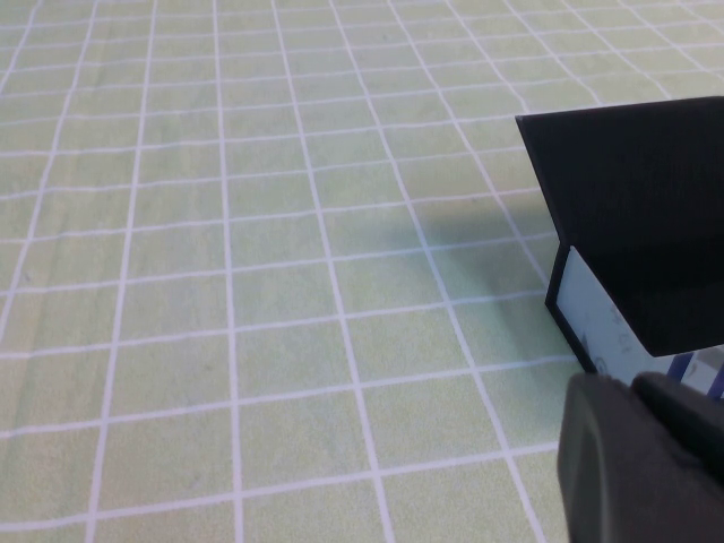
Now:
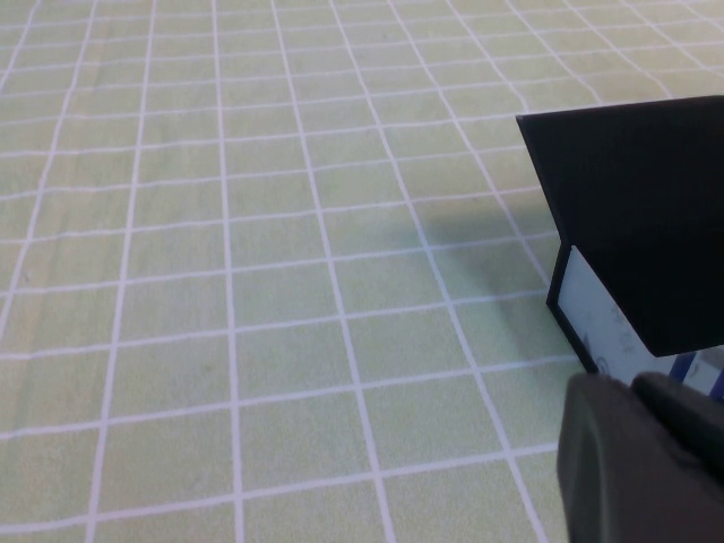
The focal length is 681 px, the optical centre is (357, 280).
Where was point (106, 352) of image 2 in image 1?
[107, 351]
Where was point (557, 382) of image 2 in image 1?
[555, 382]
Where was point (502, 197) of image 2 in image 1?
[502, 198]
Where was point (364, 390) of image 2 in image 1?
[364, 390]
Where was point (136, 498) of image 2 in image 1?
[136, 496]
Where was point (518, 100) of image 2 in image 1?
[518, 101]
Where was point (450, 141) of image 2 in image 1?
[450, 142]
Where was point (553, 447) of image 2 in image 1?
[552, 446]
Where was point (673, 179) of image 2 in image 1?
[671, 180]
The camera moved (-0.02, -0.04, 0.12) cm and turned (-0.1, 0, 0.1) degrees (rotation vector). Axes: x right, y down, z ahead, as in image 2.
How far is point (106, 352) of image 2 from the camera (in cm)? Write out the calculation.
In image 1: (107, 351)
Lens distortion: small
Corrected for the turn = (107, 351) rotated by (0.1, 0, -0.1) degrees = (107, 350)
Parallax in y = 350 - 352 = -2 px, too small to triangulate
Depth ≈ 31.0 cm
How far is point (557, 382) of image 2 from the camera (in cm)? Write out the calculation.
In image 1: (555, 382)
Lens distortion: small
Corrected for the turn = (555, 382) rotated by (0.1, 0, -0.1) degrees = (555, 380)
Parallax in x = 555 - 557 = -2 px, too small to triangulate
Depth ≈ 29.1 cm
